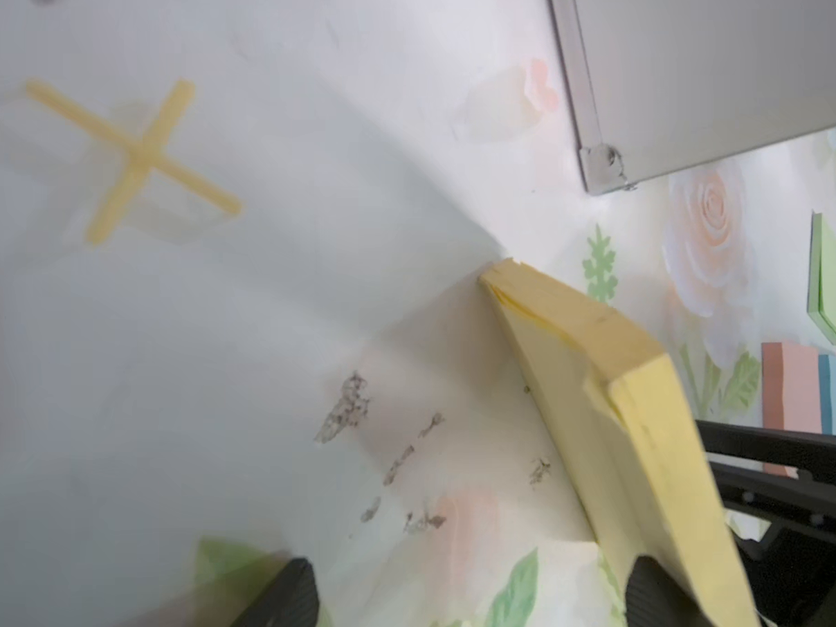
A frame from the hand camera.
Determine the axial distance between the fingertips and the small blue scrap at column 834, row 371. Answer in millimeters.
=> around 246 mm
left or right of the jaws: the small blue scrap at column 834, row 371
=> right
